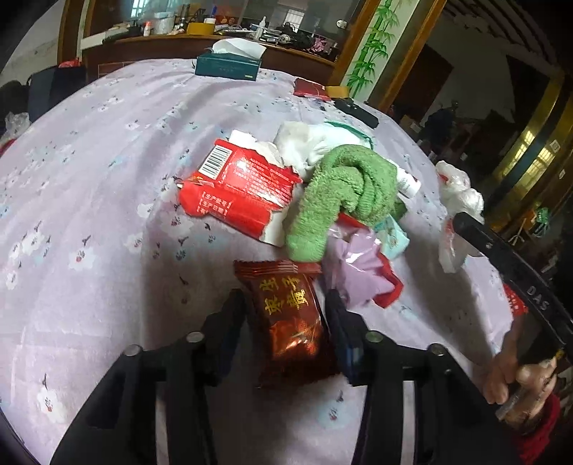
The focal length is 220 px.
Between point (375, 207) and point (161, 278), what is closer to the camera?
point (161, 278)

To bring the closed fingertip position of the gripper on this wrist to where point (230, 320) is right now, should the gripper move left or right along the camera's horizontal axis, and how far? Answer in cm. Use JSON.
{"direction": "left", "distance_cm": 2.3}

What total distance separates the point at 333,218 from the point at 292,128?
10.8 cm

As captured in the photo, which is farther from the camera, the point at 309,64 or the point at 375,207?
the point at 309,64

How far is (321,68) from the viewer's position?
2.167 ft

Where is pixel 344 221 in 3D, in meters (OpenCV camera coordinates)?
(0.038, -0.010, 0.139)

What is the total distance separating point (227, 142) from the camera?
177 mm

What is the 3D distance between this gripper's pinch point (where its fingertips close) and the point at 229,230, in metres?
0.06

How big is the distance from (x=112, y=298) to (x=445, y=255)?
240 millimetres

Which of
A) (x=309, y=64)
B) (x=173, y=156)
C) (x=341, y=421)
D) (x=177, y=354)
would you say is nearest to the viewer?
(x=177, y=354)

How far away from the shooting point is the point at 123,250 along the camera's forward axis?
113 mm

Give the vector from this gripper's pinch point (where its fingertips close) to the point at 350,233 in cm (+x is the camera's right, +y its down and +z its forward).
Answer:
(4.0, -3.7, 0.2)

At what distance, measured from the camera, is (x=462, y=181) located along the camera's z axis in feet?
0.47

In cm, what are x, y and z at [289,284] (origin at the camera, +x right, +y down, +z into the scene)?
(0.2, 2.3, 10.9)

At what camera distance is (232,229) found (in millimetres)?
157

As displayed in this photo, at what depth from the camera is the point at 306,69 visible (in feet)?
2.17

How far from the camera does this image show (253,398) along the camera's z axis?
93mm

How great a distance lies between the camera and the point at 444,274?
20.2 centimetres

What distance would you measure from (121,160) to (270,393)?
8.74 inches

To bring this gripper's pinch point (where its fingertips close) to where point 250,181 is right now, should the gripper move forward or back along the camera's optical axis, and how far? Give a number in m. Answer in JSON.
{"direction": "forward", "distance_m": 0.046}

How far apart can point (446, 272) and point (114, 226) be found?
0.26 metres

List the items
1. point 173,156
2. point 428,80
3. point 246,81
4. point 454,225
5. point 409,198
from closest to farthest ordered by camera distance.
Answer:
point 454,225, point 173,156, point 409,198, point 246,81, point 428,80

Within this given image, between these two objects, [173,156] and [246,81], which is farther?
[246,81]

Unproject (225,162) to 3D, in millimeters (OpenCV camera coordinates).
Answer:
(-51, -64, 176)

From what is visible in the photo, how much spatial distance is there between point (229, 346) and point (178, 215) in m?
0.10

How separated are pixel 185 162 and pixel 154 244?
0.273 ft

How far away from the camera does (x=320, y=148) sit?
190 millimetres
